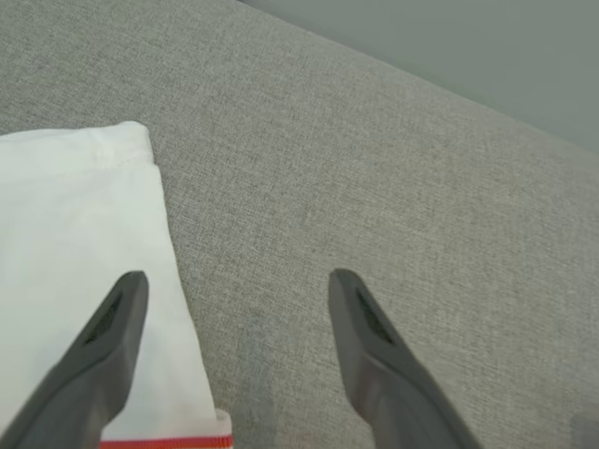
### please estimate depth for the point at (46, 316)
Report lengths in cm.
Roughly 14.2 centimeters

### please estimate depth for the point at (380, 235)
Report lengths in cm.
Roughly 21.0 centimeters

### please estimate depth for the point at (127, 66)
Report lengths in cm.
Roughly 21.7 centimeters

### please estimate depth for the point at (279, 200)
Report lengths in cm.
Roughly 20.3 centimeters

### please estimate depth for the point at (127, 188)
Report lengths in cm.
Roughly 17.7 centimeters

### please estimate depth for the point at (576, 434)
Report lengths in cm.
Roughly 19.4 centimeters

